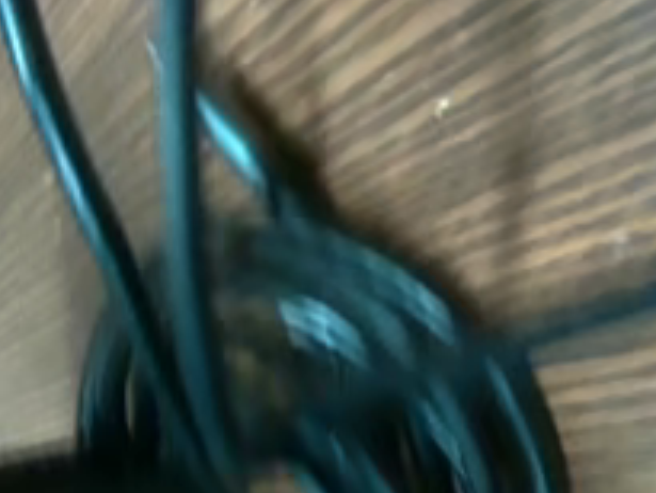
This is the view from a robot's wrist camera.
From the lens, the surface at (545, 59) is about 11.5 centimeters away.
The estimated depth of the surface at (641, 129) from the camera is 10.7 centimeters.
Measured point to point, the surface at (641, 129) and the surface at (545, 59) are 1.5 centimeters apart.
The surface at (36, 180) lies at roughly 24.3 centimeters from the camera.
The 3D distance between the surface at (36, 180) and the surface at (299, 27) comes to 11.2 centimeters.
From the lens, the surface at (296, 321) is about 15.7 centimeters away.
